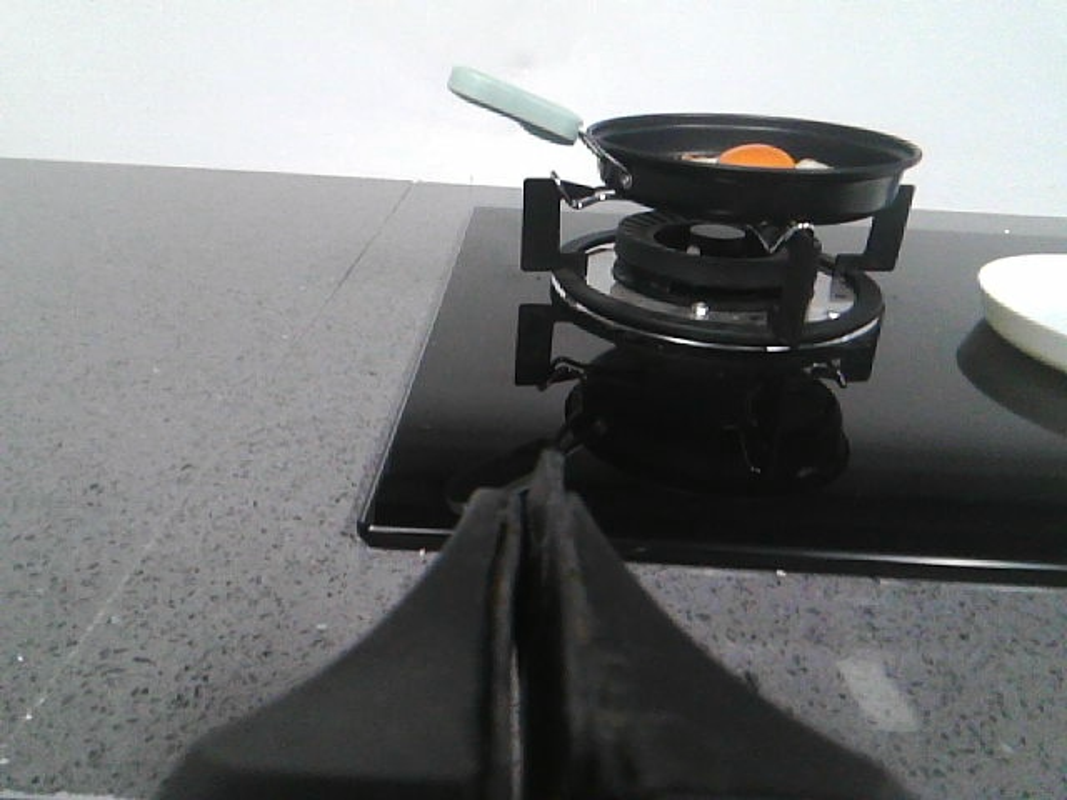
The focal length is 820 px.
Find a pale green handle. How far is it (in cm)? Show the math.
Position in the image: (512, 99)
Edge pixels: (450, 76), (579, 135)
Size in pixels = √((579 − 450)² + (135 − 76)²) = 142 px
Physical size ≈ 6.3 cm
Depth = focal length × physical size ÷ size in pixels = 820 × 6.3 ÷ 142 = 36.4 cm
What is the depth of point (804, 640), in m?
0.222
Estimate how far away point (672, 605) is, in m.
0.230
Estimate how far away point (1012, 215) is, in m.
0.716
